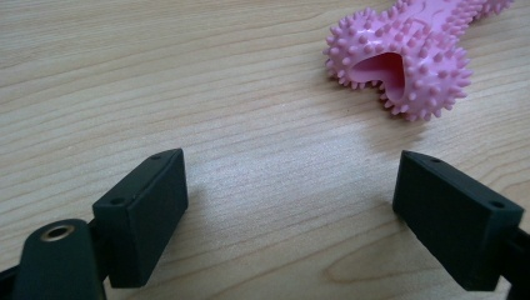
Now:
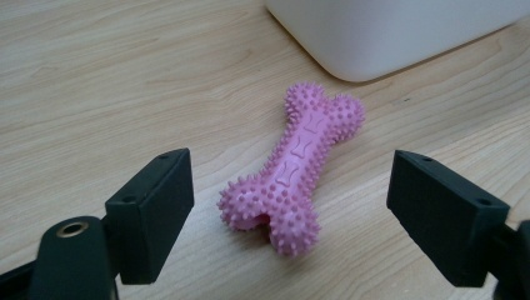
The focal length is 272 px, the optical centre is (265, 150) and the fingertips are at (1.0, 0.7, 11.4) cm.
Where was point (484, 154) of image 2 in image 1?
out of view
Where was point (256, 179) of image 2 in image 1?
[384, 16]
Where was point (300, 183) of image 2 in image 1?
[445, 25]
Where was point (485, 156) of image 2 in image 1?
out of view
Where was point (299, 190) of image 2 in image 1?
[444, 31]
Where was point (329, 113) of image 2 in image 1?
out of view
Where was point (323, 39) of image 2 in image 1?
out of view
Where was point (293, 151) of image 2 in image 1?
out of view
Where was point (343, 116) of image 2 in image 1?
out of view
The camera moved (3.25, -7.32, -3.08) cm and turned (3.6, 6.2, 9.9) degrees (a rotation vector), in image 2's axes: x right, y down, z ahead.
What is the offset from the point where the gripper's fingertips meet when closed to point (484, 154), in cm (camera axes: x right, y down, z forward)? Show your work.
In image 1: out of view, so can't triangulate
Depth by eye ≈ 19.4 cm
Right of the camera ≈ 15.8 cm
Down from the camera ≈ 0.3 cm
Offset = (right, down, depth) - fingertips = (15.8, 0.3, 19.4) - (1.0, 0.7, 11.4) = (14.8, -0.4, 8.0) cm
Between the fingers? no
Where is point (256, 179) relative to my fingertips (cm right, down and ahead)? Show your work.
In image 1: (384, 16)
Lens distortion: small
Corrected for the turn = (384, 16) rotated by (-3.6, -6.2, -9.9) degrees = (326, 26)
Shift in y = 26 - 179 = -153 px
Pixels from centre = 26 - 150 = -124 px
Depth = (focal length * move down - pixels from centre * move ahead) / shift = (272 * (-7.32) - (-124) * (-3.08)) / (-153) = (-1991.04 - 381.92) / (-153) = -2372.96 / (-153) = 15.5 cm
Right of the camera = (x - centre x) * depth / focal length = (256 - 265) * 15.5 / 272 = -0.5 cm
Down from the camera = (y - centre y) * depth / focal length = (179 - 150) * 15.5 / 272 = 1.7 cm
Offset = (right, down, depth) - fingertips = (-0.5, 1.7, 15.5) - (1.0, 0.7, 11.4) = (-1.5, 1.0, 4.1) cm
Between the fingers? no
